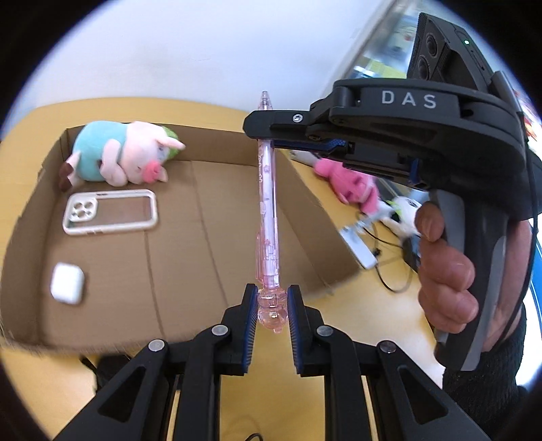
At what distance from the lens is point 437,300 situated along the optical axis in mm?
89

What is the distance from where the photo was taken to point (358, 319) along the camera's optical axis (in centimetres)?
31.5

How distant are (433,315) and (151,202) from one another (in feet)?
1.131

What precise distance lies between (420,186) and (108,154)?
0.340m

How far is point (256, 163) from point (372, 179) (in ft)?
1.073

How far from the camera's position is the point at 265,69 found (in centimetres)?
63.9

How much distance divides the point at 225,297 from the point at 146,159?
0.721 feet

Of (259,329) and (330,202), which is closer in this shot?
(259,329)

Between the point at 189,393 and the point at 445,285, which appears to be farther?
the point at 445,285

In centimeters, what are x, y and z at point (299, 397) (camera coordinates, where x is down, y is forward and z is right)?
(19.8, 19.5, 3.4)

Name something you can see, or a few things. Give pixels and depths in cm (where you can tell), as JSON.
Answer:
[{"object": "plush pig", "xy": [125, 156], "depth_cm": 22.2}, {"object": "white charger-like block", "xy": [357, 246]}, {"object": "clear pink pen", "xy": [267, 211]}, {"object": "white earbud case", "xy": [67, 282]}, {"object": "pink plush toy", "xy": [352, 183], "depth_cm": 52.1}, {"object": "black cable", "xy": [382, 280]}]

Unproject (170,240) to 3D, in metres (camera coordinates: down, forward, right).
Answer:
(0.008, 0.257, -0.137)

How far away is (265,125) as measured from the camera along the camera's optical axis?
4.01 inches

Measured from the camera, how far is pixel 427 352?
12.94 inches

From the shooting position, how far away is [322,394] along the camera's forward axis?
0.207 metres

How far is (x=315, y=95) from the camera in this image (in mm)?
803

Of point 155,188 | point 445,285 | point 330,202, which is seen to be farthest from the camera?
point 330,202

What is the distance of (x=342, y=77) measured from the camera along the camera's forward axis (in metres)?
0.742
